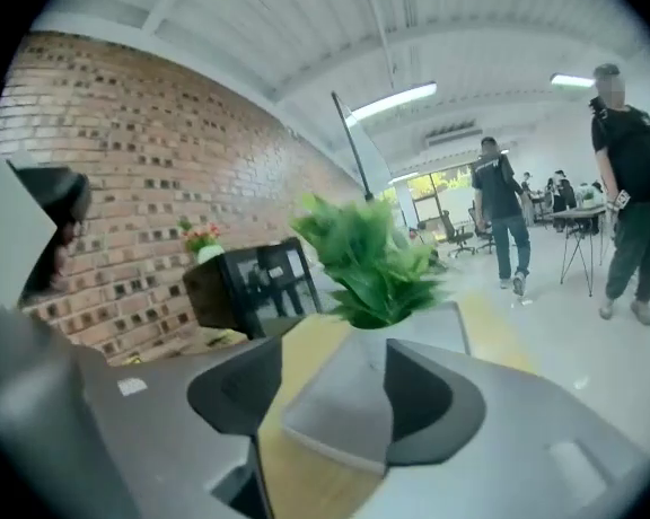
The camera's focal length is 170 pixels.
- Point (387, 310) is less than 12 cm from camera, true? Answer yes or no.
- no
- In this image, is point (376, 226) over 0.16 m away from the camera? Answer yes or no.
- yes
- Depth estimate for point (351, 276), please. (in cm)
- approx. 22.4 cm
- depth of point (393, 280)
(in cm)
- approx. 21.7 cm
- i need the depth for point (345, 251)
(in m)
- approx. 0.227 m
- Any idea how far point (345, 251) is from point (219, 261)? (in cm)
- approx. 38.0 cm
